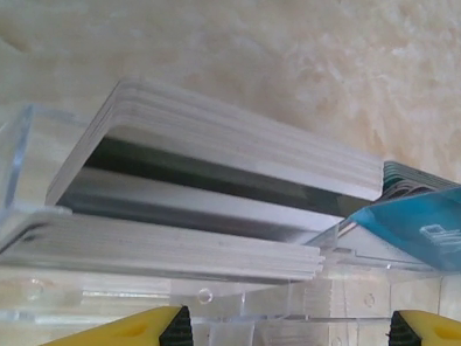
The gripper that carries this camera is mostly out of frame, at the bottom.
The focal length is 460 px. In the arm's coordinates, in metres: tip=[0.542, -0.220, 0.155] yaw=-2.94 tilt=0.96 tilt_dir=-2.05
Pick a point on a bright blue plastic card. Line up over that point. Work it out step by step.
Bright blue plastic card: pixel (424, 235)
Going straight down, the gripper lands at: (77, 300)
Offset right in the image: about 0.082 m
Offset up in the image: about 0.025 m
Image right, in the arm's axes = (cos(yaw), sin(yaw)) = (cos(-2.94), sin(-2.94)) = (-0.980, -0.200)
Image up, in the arm's axes = (-sin(yaw), cos(yaw)) = (0.200, -0.980)
Move = offset right * image right + offset up * image up = 0.082 * (-0.980, -0.200) + 0.025 * (0.200, -0.980) = (-0.075, -0.041) m
Target = tip + move = (0.542, -0.220) + (-0.075, -0.041) = (0.467, -0.261) m
Length of the move = sqrt((-0.075)^2 + (-0.041)^2) = 0.085 m
Already lined up (within 0.02 m)? 0.085 >= 0.02, so no
